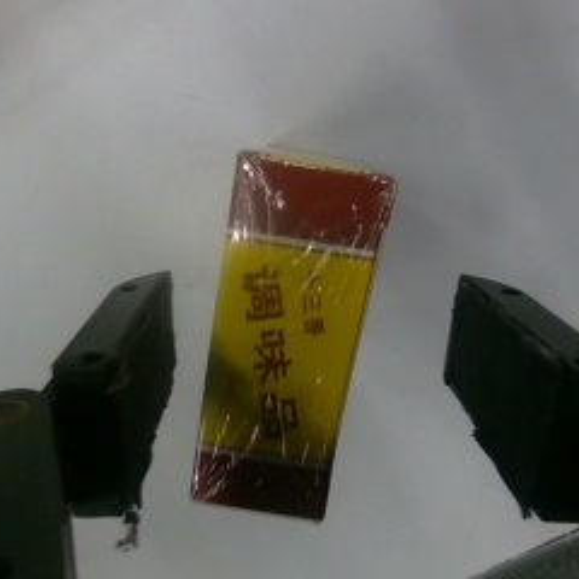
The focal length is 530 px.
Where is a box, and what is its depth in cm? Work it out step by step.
Location: (290, 363)
Opposite edges: (260, 509), (319, 159)
Apparent span = sqrt((319 - 260)**2 + (509 - 159)**2) = 355 px
Real span ~ 6.0 cm
Distance = focal length * real span / apparent span = 530 * 6.0 / 355 = 9.0 cm
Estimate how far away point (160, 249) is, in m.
0.203
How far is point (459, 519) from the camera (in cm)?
23.5
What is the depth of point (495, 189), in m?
0.193
